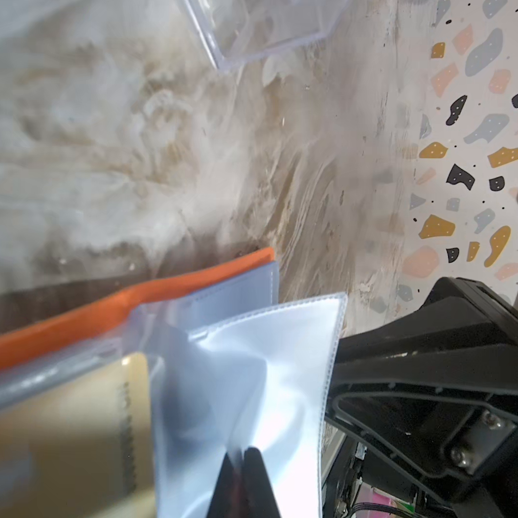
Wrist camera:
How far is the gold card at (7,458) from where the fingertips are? Distance is 6.2 centimetres.
